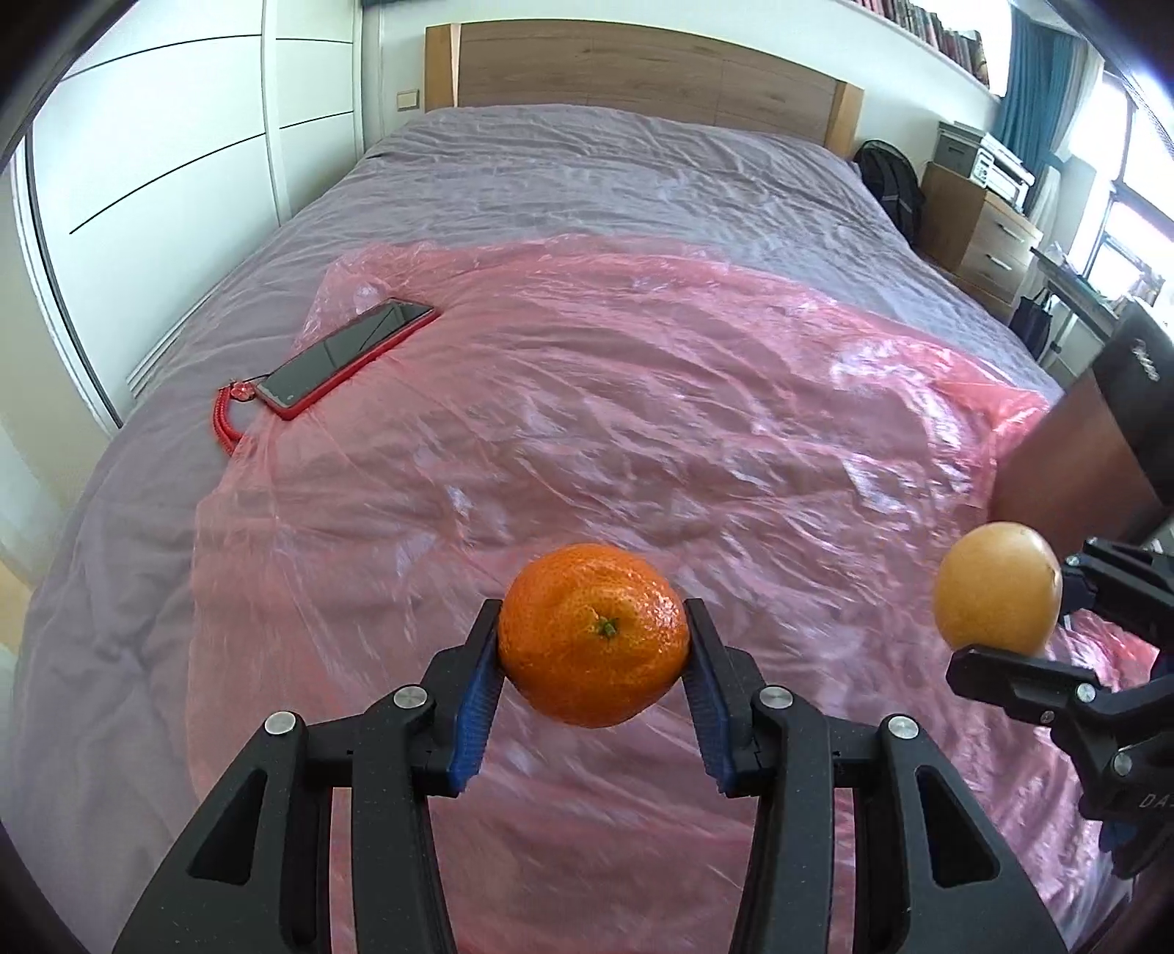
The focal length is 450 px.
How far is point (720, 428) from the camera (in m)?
0.26
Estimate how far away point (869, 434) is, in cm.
26.2
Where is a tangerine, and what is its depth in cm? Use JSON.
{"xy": [593, 630], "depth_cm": 8.5}
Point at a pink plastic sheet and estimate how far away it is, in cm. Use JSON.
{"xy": [797, 455], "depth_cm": 24.9}
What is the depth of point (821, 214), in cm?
74.2
